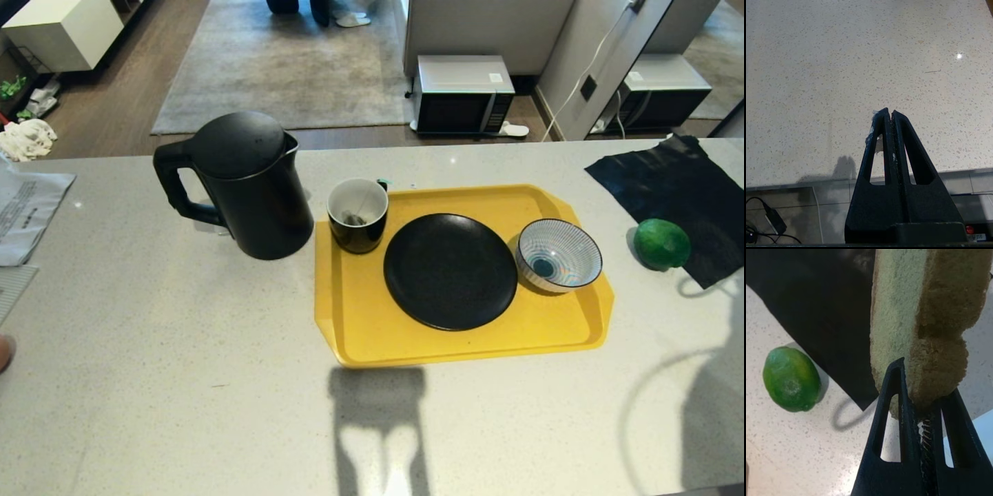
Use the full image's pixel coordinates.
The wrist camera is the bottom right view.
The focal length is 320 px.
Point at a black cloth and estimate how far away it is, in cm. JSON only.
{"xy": [815, 280], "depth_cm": 40.5}
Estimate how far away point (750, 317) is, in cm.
40.7
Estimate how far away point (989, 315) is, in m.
0.418
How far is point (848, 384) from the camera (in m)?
0.409
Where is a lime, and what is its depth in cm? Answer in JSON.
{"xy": [792, 377], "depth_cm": 36.2}
